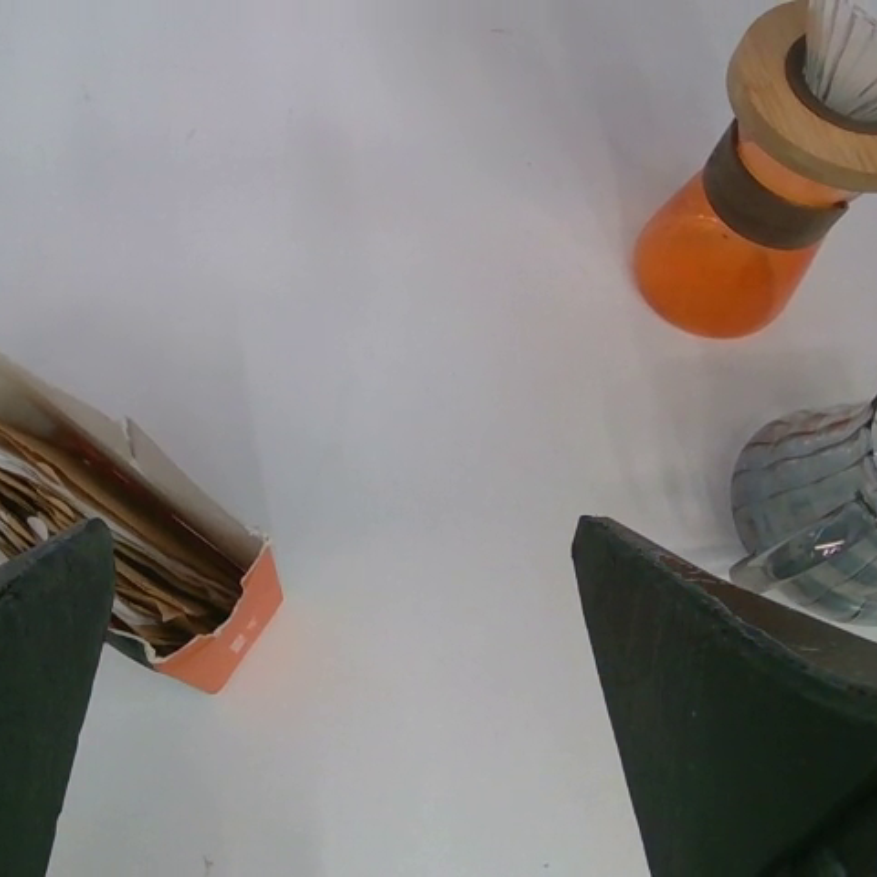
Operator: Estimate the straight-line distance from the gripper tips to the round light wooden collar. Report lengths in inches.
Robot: 11.4
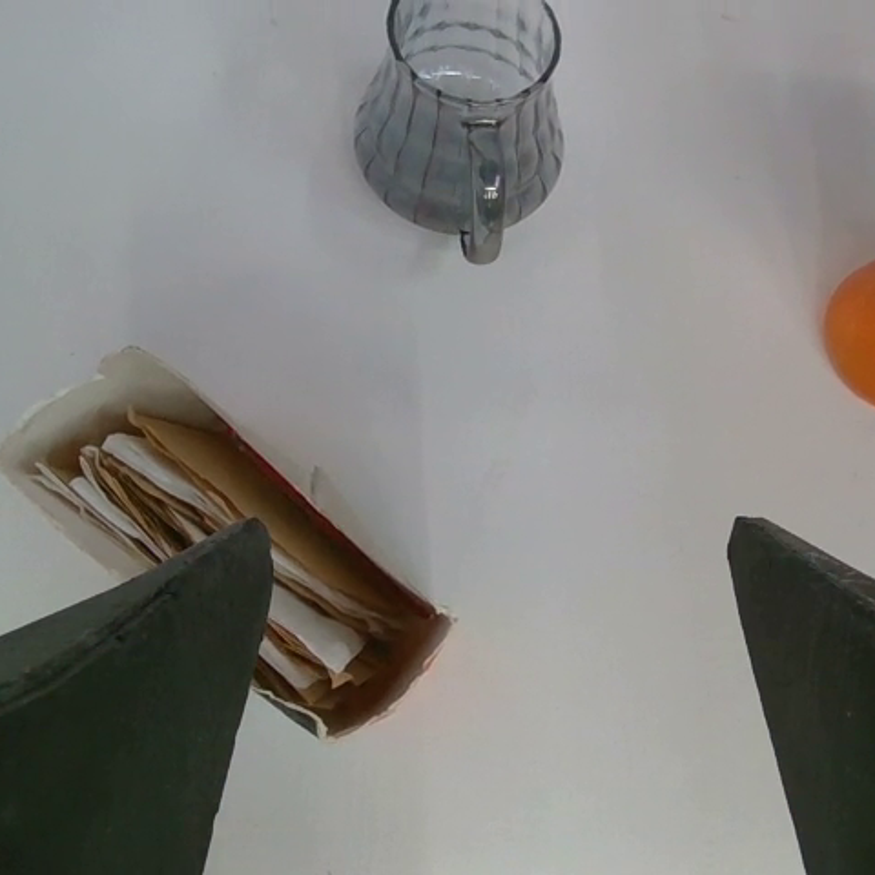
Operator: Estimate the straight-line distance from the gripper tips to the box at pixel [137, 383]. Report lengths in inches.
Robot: 6.2
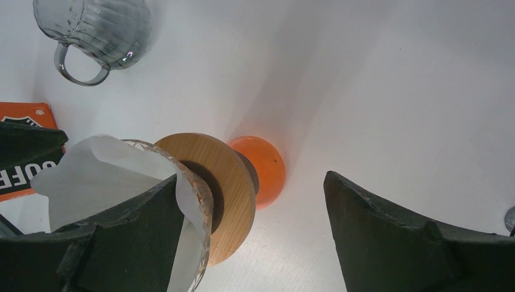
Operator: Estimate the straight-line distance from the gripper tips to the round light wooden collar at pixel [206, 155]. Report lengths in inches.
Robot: 1.9
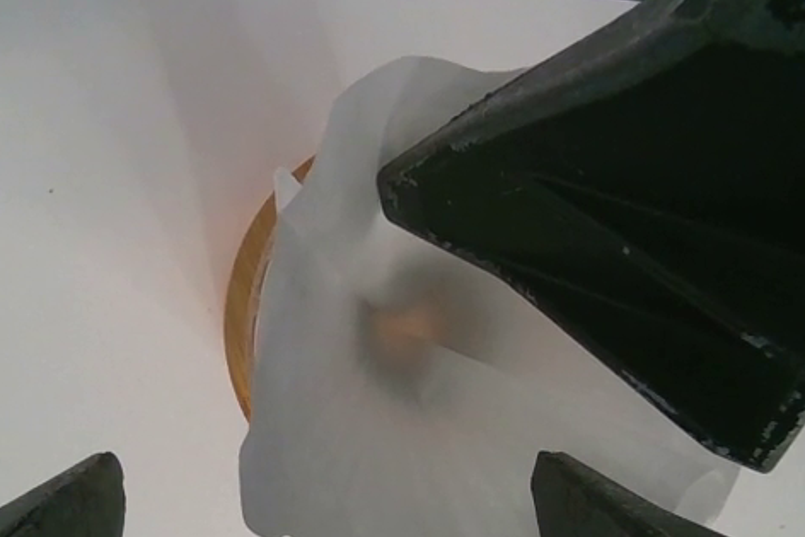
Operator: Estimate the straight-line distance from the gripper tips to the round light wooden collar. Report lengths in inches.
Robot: 6.9
